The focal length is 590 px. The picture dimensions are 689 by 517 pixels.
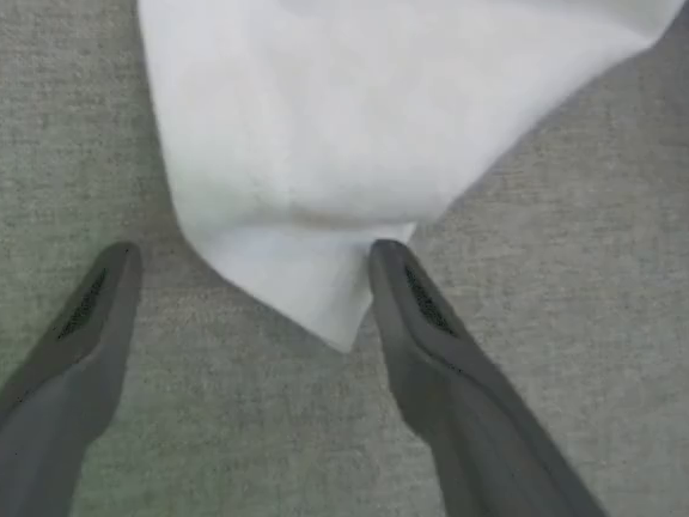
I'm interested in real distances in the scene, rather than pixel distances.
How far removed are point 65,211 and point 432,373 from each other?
0.204 feet

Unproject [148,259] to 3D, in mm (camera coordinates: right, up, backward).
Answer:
(-33, 0, -97)

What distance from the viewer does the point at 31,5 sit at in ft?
0.291

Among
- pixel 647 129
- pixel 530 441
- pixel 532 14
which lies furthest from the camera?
pixel 647 129

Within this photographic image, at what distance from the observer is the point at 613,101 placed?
0.139 meters

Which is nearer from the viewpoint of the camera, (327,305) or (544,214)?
(327,305)

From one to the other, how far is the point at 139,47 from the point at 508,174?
77mm

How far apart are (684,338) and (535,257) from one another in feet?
0.143

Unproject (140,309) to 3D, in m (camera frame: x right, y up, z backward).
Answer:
(-0.034, -0.009, -0.096)

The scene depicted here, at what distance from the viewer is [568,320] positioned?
133 mm

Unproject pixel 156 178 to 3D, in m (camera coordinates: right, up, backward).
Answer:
(-0.033, 0.014, -0.098)

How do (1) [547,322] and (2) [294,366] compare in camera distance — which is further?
(1) [547,322]

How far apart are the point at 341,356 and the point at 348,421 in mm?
12

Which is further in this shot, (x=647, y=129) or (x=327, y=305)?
(x=647, y=129)

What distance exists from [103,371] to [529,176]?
0.093 metres

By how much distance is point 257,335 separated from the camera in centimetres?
10.5

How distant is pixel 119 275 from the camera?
3.48 inches

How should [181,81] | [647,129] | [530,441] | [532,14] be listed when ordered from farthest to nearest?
[647,129]
[532,14]
[181,81]
[530,441]

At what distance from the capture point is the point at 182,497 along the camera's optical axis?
99 mm

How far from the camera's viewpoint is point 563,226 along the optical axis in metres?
0.133

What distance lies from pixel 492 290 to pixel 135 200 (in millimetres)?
72

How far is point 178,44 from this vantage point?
0.097 metres

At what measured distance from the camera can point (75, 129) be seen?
0.301 feet
